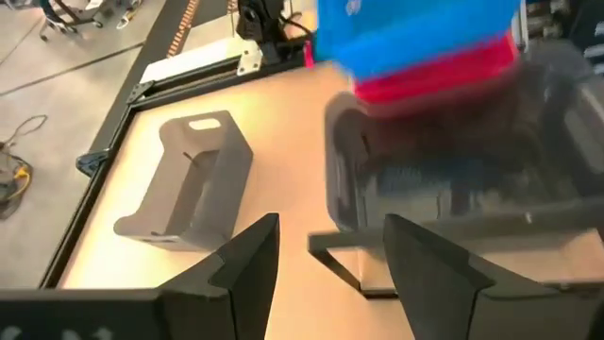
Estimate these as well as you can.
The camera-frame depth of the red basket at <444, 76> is 28.1cm.
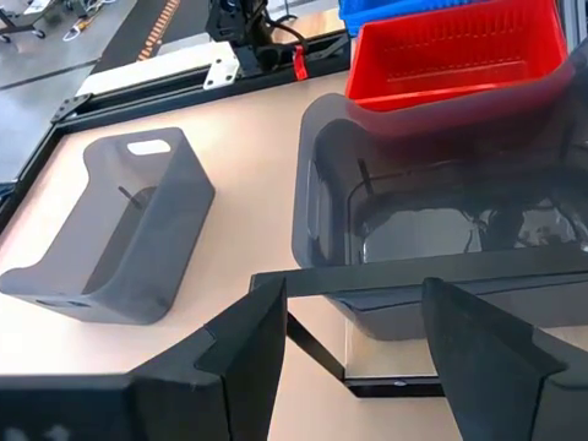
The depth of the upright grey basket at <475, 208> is 28.8cm.
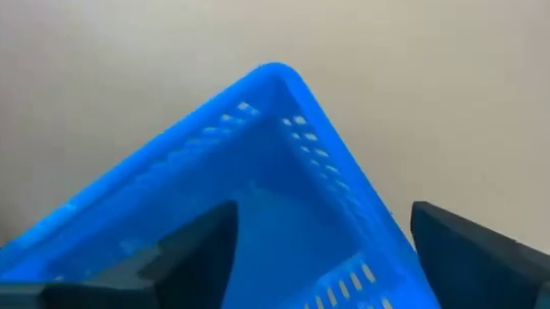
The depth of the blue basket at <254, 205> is 15.6cm.
